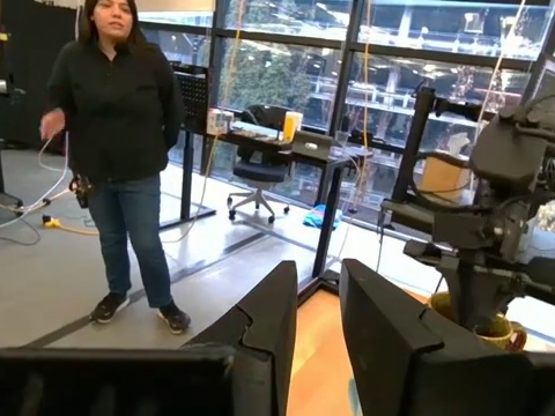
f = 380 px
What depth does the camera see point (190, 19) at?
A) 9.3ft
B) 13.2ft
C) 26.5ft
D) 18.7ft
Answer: B
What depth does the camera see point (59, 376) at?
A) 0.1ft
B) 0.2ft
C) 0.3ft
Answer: A
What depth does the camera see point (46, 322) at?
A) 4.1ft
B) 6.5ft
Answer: B
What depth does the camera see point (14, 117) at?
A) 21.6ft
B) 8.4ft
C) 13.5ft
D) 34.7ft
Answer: C
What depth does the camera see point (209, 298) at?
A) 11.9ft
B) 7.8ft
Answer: B
